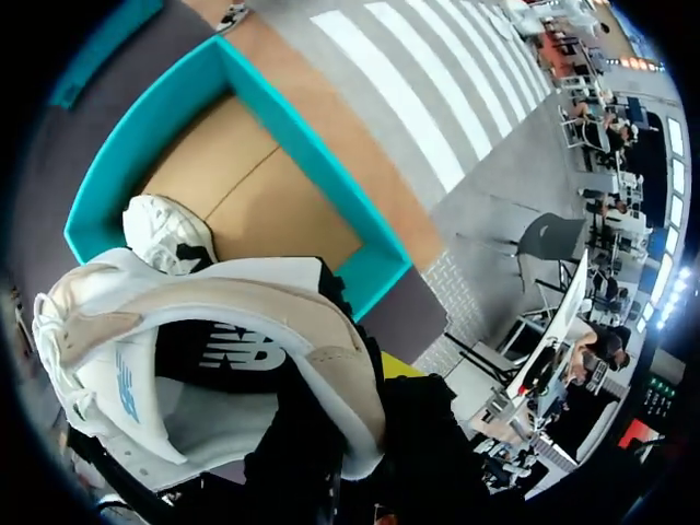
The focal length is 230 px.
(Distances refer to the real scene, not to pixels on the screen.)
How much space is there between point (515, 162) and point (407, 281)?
1.930m

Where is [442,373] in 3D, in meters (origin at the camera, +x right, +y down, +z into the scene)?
(0.705, 0.959, 1.883)

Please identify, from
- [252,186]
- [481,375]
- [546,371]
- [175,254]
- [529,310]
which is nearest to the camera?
[175,254]

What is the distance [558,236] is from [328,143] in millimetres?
1316

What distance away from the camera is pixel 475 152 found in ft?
4.480

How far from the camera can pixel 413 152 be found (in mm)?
1195

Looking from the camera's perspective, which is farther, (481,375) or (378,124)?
(481,375)

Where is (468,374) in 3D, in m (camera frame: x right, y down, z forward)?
(0.932, 0.954, 1.783)

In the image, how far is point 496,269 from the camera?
5.837 feet

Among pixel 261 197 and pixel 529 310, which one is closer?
pixel 261 197

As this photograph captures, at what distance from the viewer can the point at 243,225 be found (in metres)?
0.303

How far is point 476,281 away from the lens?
1.705 m

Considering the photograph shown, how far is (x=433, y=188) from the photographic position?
130.9 centimetres

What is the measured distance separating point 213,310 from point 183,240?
0.249m

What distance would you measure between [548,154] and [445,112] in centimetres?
172.4

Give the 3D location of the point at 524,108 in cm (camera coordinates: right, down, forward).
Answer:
(160.3, -162.0, 147.5)

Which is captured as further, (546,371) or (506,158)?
(506,158)

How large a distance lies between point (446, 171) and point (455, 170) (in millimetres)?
81

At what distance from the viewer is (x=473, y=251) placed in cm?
159.5

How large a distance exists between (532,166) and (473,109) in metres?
0.974

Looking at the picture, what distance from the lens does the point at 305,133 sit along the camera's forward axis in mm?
186

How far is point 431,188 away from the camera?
1.304 metres

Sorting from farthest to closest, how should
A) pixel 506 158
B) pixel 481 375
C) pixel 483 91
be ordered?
pixel 481 375, pixel 506 158, pixel 483 91
